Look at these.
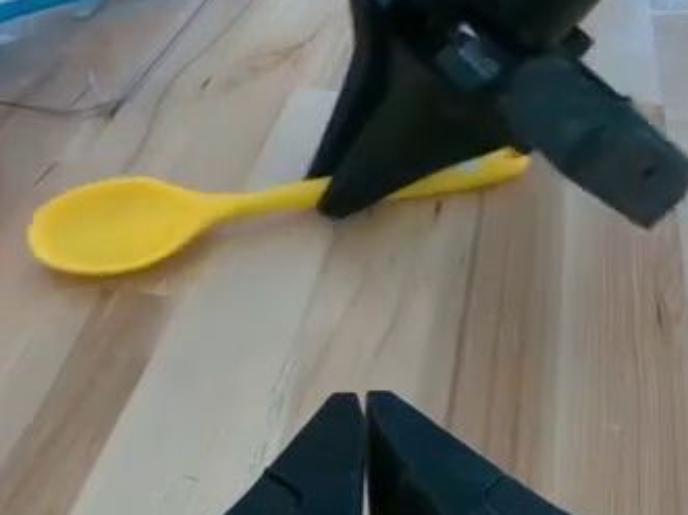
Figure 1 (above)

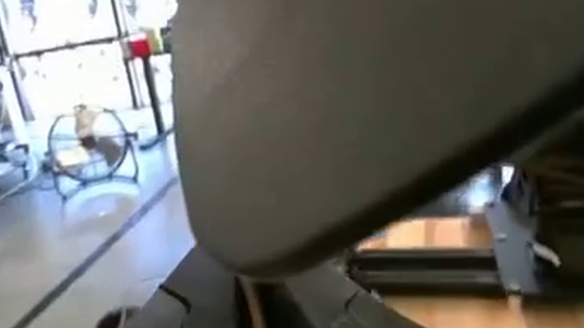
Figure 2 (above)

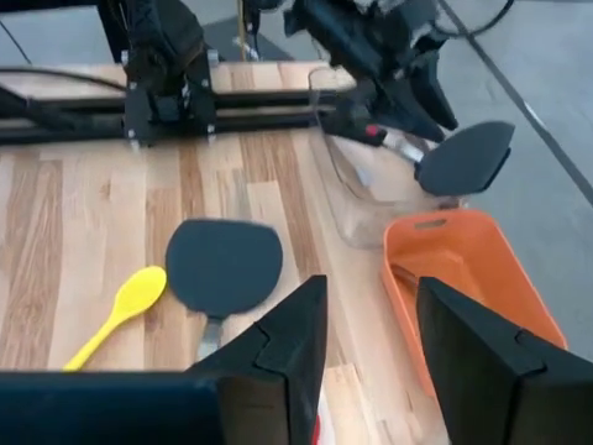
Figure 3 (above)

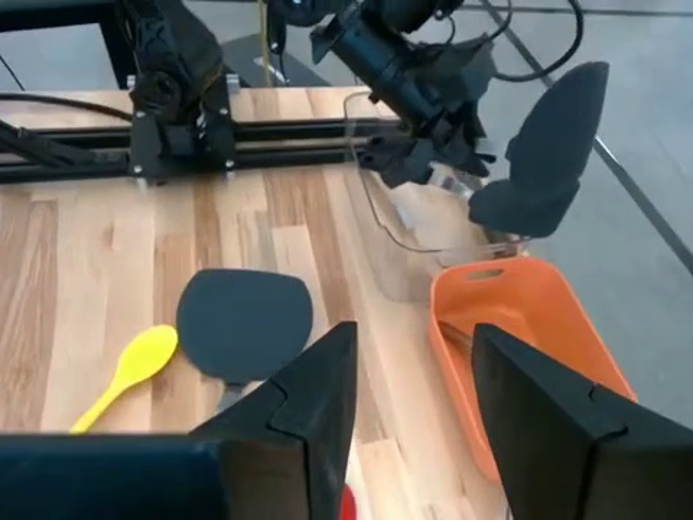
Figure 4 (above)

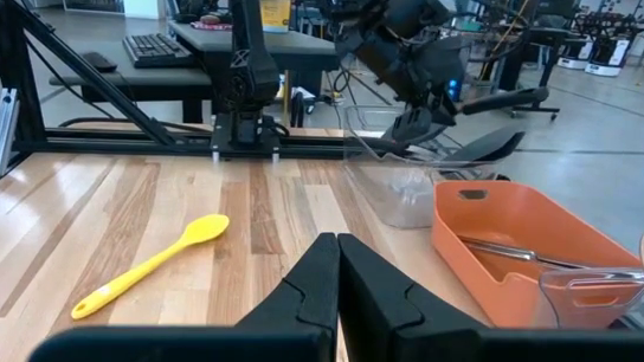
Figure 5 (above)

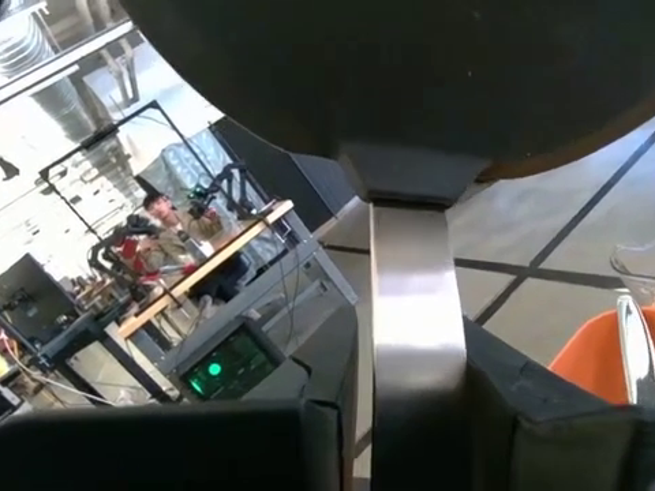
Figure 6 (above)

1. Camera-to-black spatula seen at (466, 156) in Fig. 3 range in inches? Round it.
19 inches
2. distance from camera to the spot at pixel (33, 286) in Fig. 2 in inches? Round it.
98 inches
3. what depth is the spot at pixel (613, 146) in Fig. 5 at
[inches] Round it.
157 inches
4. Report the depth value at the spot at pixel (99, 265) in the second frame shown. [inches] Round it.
102 inches
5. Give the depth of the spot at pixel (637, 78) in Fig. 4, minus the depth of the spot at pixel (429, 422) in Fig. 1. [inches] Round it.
103 inches
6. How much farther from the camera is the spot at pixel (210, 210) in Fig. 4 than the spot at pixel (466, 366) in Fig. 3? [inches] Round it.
20 inches
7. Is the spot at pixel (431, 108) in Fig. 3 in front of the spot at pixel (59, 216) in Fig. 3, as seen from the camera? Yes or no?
yes
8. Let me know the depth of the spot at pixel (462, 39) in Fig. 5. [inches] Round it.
20 inches
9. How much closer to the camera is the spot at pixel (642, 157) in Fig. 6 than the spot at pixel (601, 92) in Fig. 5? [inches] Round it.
138 inches
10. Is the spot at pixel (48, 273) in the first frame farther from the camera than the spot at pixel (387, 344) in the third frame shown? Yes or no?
no
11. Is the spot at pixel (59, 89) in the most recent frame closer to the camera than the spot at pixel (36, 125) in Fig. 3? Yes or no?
no
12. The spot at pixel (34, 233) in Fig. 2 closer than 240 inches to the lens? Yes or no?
yes
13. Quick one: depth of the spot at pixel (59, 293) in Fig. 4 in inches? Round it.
19 inches
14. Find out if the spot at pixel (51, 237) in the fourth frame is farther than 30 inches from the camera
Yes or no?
no
